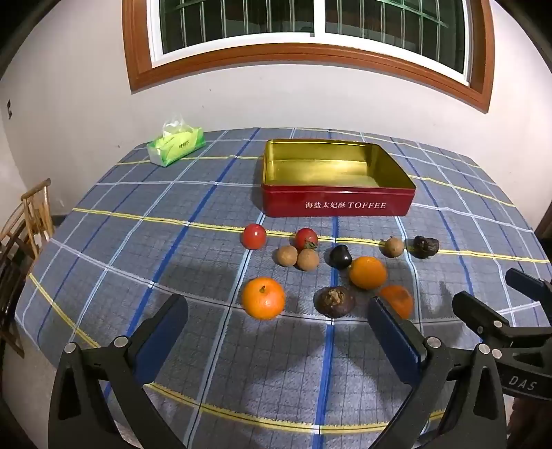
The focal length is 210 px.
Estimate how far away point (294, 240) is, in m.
0.267
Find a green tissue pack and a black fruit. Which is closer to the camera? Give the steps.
Green tissue pack: pixel (181, 139), depth ~ 44.4 cm
Black fruit: pixel (340, 256), depth ~ 22.5 cm
Depths: 22.5 < 44.4
Closer: black fruit
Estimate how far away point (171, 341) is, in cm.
8.1
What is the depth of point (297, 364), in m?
0.163
